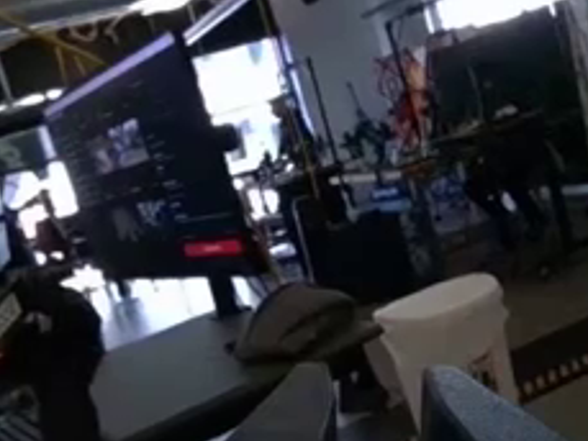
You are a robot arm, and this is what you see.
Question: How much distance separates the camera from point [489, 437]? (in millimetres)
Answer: 81 millimetres

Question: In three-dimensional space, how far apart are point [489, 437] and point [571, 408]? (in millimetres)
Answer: 3179 millimetres

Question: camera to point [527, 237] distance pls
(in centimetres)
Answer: 498.4 centimetres

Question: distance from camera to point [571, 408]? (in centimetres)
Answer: 302.8 centimetres

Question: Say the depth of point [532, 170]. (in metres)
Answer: 4.952 metres

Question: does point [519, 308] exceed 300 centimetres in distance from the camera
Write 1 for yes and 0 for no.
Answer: 1

